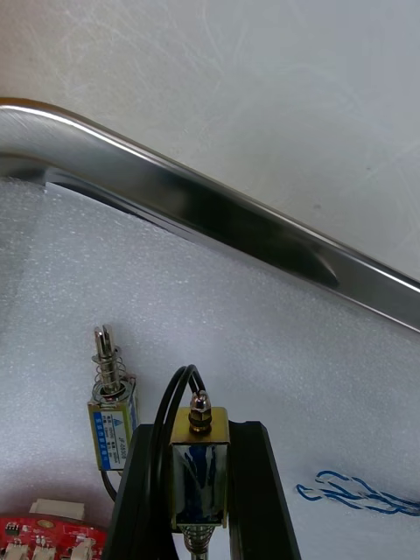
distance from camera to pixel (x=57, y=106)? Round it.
0.10 metres.
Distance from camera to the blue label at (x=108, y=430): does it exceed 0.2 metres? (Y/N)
N.
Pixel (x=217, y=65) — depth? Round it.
0.09 metres.
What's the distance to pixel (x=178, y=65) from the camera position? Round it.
0.09 metres.
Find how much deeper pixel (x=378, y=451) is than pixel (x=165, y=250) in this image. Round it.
0.03 metres.
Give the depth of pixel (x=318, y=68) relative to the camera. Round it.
0.09 metres.
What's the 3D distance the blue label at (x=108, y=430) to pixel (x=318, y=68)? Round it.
0.13 metres.
